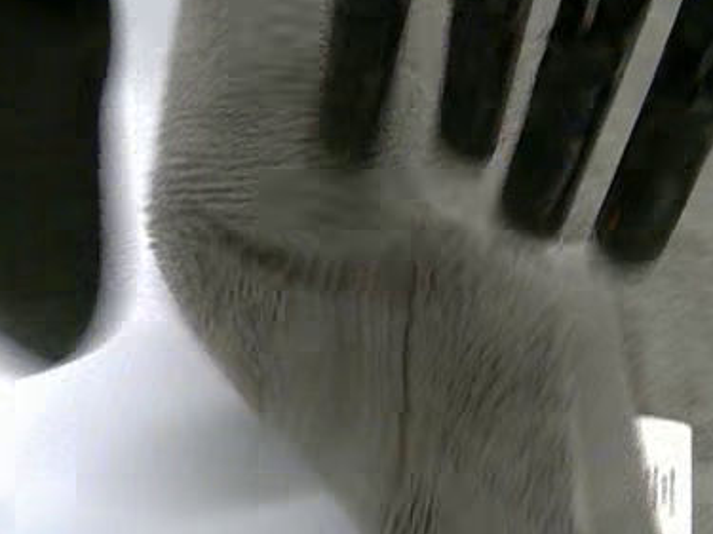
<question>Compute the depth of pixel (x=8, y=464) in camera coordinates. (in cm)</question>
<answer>About 17.1 cm.</answer>
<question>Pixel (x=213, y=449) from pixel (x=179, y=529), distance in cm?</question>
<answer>About 2.1 cm.</answer>
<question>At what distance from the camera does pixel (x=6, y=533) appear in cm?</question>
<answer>About 16.4 cm.</answer>
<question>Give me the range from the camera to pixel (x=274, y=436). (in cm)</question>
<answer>About 18.7 cm.</answer>
